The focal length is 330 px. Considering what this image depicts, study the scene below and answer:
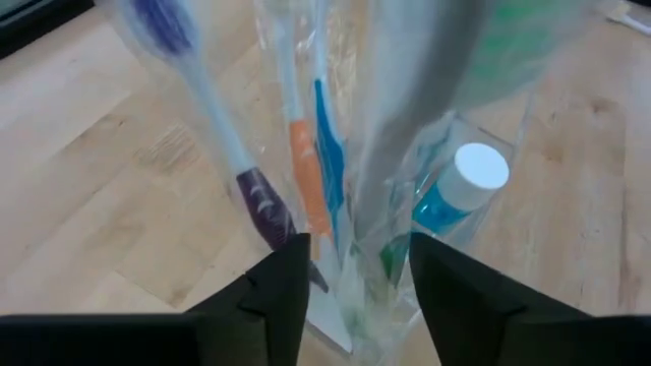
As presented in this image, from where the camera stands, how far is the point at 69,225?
20.5 cm

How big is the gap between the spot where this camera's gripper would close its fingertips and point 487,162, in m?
0.065

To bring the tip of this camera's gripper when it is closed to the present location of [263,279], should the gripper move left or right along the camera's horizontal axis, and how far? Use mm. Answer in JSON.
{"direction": "left", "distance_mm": 24}

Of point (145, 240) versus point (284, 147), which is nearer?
point (145, 240)

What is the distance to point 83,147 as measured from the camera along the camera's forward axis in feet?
0.769

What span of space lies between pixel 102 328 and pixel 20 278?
21.8 centimetres

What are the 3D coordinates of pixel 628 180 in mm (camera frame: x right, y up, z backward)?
(233, 4, -254)

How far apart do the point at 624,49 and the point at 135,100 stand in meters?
0.476

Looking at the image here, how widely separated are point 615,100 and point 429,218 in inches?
10.81

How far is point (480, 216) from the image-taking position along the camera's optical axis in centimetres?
22.9

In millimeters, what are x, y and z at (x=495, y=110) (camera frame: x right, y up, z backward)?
(145, 66, -283)

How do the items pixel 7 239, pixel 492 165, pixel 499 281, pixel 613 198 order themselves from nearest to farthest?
pixel 499 281
pixel 492 165
pixel 7 239
pixel 613 198

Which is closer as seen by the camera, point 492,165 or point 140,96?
point 492,165

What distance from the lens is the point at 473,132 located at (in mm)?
268

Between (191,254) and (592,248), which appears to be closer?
(191,254)

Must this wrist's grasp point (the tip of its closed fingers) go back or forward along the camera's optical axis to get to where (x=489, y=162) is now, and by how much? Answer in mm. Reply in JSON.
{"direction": "forward", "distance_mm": 22}

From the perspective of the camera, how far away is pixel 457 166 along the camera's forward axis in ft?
0.427

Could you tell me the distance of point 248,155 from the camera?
243mm

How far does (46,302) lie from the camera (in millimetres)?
182

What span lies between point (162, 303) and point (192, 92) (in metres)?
0.168

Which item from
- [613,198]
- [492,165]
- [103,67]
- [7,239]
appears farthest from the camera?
[103,67]

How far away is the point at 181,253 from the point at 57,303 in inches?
2.70

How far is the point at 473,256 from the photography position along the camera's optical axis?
21.4 centimetres

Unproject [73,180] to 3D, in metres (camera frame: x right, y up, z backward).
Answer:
(-0.172, 0.004, -0.221)

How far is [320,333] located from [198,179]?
0.427ft

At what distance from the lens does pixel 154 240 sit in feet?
0.669

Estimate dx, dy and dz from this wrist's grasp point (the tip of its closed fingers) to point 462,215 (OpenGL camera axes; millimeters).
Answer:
(48, 6, -34)
